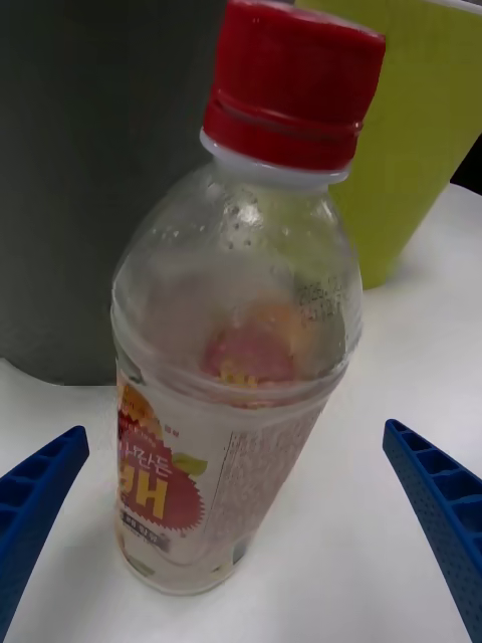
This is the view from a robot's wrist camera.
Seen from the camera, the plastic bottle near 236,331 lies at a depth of 8.2 centimeters.
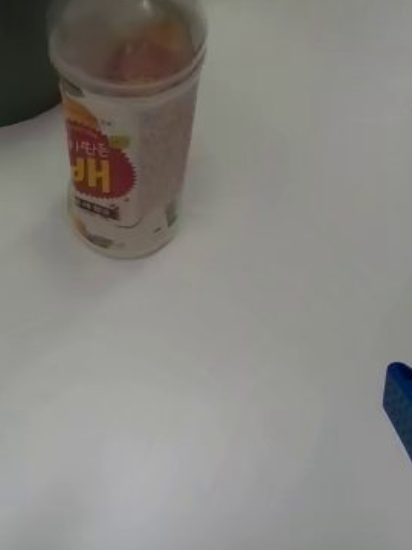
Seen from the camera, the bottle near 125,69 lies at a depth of 22.5 centimeters.
